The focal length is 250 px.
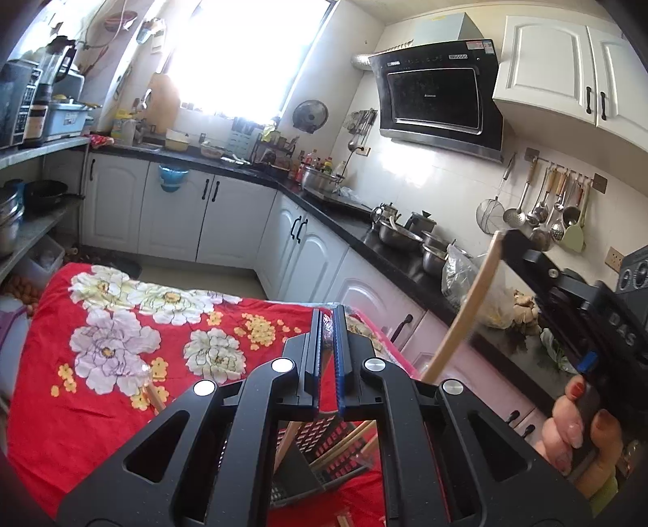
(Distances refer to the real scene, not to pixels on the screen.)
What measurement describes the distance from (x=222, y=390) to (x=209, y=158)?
1736 mm

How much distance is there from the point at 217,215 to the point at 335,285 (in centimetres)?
91.8

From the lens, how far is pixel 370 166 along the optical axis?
1687mm

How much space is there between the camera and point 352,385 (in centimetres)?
7.5

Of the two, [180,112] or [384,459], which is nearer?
[384,459]

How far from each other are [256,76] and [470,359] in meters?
2.25

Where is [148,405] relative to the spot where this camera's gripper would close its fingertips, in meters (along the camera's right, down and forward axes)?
(-0.235, 0.162, 0.099)

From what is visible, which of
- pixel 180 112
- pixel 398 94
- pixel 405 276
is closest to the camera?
pixel 405 276

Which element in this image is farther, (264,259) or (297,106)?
(297,106)

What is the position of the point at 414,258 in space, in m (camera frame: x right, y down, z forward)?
(0.326, -0.003, 0.857)

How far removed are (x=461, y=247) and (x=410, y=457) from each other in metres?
1.21

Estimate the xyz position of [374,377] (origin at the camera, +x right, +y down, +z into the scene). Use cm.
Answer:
(1.7, 3.9, 7.5)

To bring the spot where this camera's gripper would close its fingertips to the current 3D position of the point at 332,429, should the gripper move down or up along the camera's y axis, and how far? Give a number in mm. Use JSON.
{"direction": "down", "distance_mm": 158}

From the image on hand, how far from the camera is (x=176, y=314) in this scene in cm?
39.4

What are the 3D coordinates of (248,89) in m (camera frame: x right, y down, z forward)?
(-0.607, -1.375, 1.631)

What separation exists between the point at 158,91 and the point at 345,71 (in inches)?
63.12

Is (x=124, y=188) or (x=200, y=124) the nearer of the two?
(x=124, y=188)

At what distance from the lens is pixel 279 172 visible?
1772 millimetres

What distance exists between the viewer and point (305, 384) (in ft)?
0.24

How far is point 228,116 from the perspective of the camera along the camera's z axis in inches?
63.81

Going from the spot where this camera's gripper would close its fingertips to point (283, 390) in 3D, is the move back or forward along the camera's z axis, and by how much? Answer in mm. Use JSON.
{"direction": "back", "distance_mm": 58}

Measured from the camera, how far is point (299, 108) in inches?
70.36

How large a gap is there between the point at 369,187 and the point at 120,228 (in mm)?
1674

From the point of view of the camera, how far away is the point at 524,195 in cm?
79.9

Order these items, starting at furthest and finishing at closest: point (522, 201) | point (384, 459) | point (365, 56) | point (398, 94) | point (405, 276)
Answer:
point (365, 56), point (398, 94), point (522, 201), point (405, 276), point (384, 459)

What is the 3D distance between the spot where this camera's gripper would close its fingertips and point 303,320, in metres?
0.44

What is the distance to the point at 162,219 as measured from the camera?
1256 millimetres
